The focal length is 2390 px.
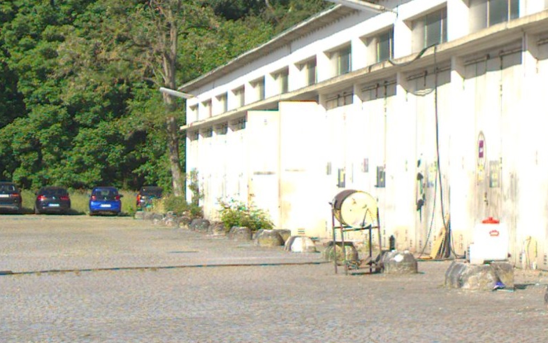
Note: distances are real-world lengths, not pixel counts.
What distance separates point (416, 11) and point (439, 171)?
11.9 feet

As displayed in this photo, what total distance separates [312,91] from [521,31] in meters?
26.4

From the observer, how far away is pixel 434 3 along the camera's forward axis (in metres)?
48.7

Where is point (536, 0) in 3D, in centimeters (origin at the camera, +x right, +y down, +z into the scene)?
(436, -282, 4032)

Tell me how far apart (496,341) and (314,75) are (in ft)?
152

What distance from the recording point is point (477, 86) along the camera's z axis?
44.3 metres

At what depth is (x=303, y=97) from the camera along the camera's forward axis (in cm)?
7050

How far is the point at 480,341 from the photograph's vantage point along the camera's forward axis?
21.6 meters

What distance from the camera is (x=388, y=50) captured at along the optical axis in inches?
2203

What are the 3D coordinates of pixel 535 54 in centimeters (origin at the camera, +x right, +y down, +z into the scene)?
(431, -191, 3999)

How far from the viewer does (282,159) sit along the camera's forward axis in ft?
231

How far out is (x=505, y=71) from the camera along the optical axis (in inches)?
1671

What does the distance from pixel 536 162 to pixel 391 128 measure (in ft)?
50.8

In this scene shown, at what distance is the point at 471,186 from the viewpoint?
44.5 meters

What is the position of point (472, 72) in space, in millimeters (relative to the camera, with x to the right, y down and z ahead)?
(3645, -1816, 44554)

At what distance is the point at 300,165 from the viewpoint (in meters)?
70.7
